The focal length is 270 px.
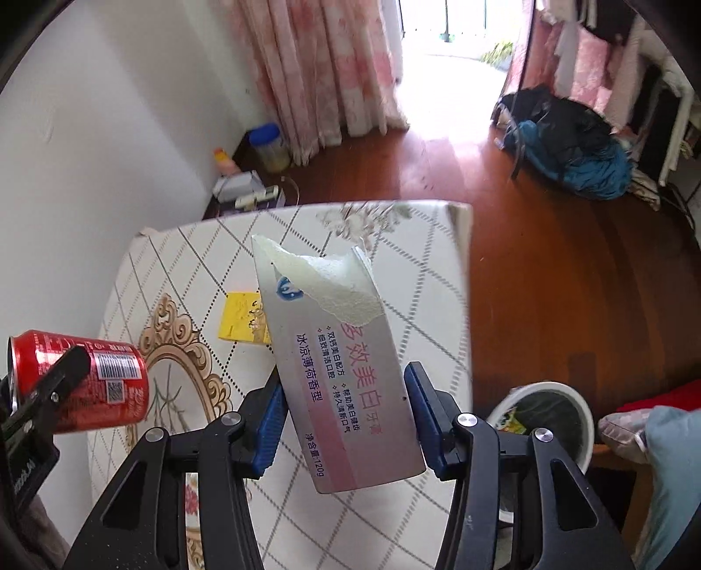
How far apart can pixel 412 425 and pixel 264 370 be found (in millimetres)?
196

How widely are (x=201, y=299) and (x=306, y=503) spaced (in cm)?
25.9

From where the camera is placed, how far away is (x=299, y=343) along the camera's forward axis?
10.3cm

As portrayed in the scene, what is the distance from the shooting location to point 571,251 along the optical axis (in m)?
0.665

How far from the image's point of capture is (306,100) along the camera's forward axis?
75.1 centimetres

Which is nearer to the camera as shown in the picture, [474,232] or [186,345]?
[186,345]

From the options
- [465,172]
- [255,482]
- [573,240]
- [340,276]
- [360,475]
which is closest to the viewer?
[360,475]

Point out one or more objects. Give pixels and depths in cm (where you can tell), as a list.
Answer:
- torn toothpaste box [338,355]: 10.1 cm
- can [94,379]
- white trash bin [545,388]: 32.6 cm
- yellow packet [242,318]: 27.5 cm
- counter [183,258]: 33.6 cm

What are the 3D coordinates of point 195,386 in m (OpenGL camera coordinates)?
(-0.174, -0.101, -0.259)

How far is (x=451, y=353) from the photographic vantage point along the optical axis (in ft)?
0.762

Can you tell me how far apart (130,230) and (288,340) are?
29.93 inches

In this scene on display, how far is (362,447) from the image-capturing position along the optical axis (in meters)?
0.093

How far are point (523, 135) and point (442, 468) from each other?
3.531ft

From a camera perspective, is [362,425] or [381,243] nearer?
[362,425]

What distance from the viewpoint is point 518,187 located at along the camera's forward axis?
793 mm

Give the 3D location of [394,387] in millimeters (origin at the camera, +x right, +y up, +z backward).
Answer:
(17, -34, -98)

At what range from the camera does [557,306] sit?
0.616 metres

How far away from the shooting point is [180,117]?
0.648m
